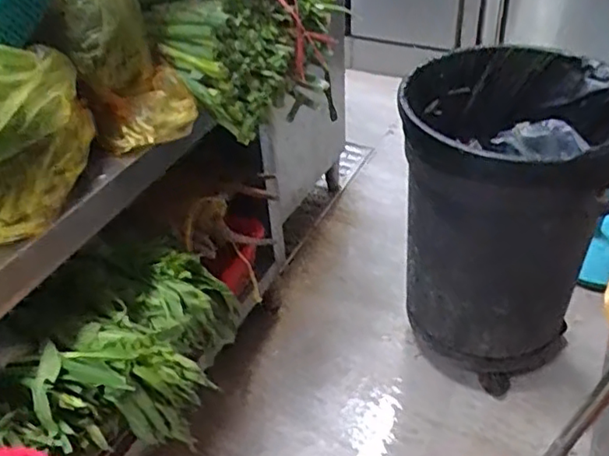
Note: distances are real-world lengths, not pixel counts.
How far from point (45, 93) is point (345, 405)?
111.0 cm

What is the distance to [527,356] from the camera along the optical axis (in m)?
1.566

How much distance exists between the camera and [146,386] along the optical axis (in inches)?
39.16

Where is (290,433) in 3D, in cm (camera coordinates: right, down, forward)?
(-3.3, 50.8, 154.6)

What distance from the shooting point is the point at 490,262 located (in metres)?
1.360

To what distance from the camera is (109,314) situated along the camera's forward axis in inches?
42.20

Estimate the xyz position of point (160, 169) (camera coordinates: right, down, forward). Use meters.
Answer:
(-0.254, -0.104, 1.101)

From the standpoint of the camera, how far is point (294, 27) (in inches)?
48.43

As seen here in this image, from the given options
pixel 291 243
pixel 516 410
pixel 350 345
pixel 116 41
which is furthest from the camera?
pixel 291 243

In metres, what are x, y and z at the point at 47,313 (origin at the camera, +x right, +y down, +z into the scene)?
(-0.462, 0.153, 1.130)

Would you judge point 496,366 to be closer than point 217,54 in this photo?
No

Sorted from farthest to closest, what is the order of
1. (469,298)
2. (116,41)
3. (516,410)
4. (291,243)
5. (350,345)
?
(291,243)
(350,345)
(516,410)
(469,298)
(116,41)

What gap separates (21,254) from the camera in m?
0.929

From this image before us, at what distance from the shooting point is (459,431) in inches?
58.71

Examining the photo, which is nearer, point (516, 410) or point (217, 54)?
point (217, 54)

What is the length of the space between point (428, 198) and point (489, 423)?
1.934 ft

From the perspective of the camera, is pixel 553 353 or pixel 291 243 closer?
pixel 553 353

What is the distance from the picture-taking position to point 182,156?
1.274m

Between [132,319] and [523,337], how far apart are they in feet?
3.064

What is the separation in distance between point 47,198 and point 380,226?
4.201 ft

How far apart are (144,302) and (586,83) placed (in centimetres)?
104.2

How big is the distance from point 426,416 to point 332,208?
0.882 metres

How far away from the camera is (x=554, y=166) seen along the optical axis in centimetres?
116.6
